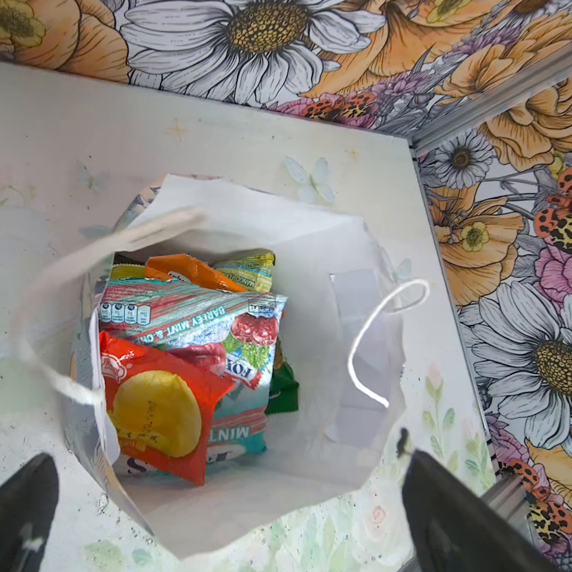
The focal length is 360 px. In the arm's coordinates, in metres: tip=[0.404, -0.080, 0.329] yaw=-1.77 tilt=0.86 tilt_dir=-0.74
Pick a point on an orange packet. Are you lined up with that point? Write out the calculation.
Orange packet: at (162, 396)
Going straight down, the gripper lands at: (114, 415)
Error right in the picture ≈ 0.024 m
Error up in the picture ≈ 0.011 m
Picture right, in the arm's axes = (cos(yaw), sin(yaw)) = (cos(-1.77), sin(-1.77)) = (-0.198, -0.980)
Picture up, in the arm's axes = (-sin(yaw), cos(yaw)) = (0.980, -0.198)
Move = error right * picture right + error up * picture up = 0.024 * (-0.198, -0.980) + 0.011 * (0.980, -0.198) = (0.006, -0.026) m
Target = tip + move = (0.404, -0.080) + (0.006, -0.026) = (0.410, -0.106) m
Length of the move = sqrt(0.006^2 + (-0.026)^2) = 0.027 m
Lined up (within 0.02 m)? 0.027 >= 0.02, so no
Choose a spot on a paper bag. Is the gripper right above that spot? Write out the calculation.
Paper bag: at (346, 268)
Going straight down, the gripper lands at: (114, 415)
Error right in the picture ≈ 0.152 m
Error up in the picture ≈ 0.095 m
Picture right, in the arm's axes = (cos(yaw), sin(yaw)) = (cos(-1.77), sin(-1.77)) = (-0.198, -0.980)
Picture up, in the arm's axes = (-sin(yaw), cos(yaw)) = (0.980, -0.198)
Move = error right * picture right + error up * picture up = 0.152 * (-0.198, -0.980) + 0.095 * (0.980, -0.198) = (0.063, -0.168) m
Target = tip + move = (0.404, -0.080) + (0.063, -0.168) = (0.467, -0.248) m
Length of the move = sqrt(0.063^2 + (-0.168)^2) = 0.179 m
Lined up (within 0.02 m)? 0.179 >= 0.02, so no
